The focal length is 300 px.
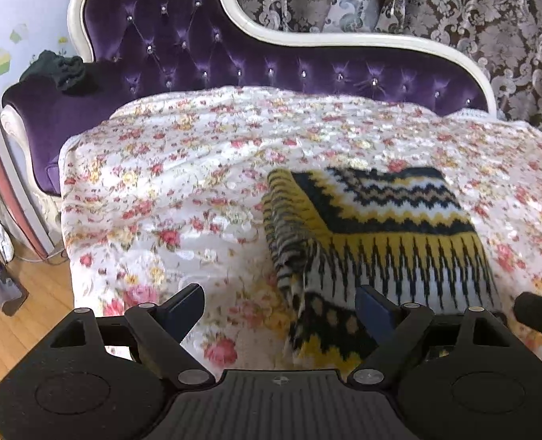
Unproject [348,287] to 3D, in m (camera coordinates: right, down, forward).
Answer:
(0.054, 0.047, 0.199)

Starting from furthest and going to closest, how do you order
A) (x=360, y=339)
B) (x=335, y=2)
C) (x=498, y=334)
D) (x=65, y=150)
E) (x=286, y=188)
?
(x=335, y=2)
(x=65, y=150)
(x=286, y=188)
(x=360, y=339)
(x=498, y=334)

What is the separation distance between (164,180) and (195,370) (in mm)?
390

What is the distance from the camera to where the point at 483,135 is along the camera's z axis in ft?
1.802

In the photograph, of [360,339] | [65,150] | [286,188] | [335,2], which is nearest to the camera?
[360,339]

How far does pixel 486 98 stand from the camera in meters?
0.640

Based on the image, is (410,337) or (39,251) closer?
(410,337)

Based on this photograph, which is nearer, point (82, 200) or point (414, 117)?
point (82, 200)

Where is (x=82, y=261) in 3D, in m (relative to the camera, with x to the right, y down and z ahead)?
(-0.159, 0.034, 0.211)

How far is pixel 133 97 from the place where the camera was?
0.717 m

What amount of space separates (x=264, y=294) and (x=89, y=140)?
505 mm

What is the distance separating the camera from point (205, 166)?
1.394 ft

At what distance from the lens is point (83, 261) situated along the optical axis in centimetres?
21.1

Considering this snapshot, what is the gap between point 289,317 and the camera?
8.57 inches

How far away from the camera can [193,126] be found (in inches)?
20.78

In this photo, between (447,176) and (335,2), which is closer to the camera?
(447,176)

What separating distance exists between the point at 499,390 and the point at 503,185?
0.499 meters

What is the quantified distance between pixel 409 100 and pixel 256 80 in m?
0.421

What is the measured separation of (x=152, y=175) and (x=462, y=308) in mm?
427

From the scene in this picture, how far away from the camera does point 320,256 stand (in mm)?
207

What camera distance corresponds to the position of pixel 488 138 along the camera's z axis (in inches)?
21.32

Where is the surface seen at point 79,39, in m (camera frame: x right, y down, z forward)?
(-0.519, -0.486, 0.560)

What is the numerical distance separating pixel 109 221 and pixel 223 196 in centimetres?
16.1
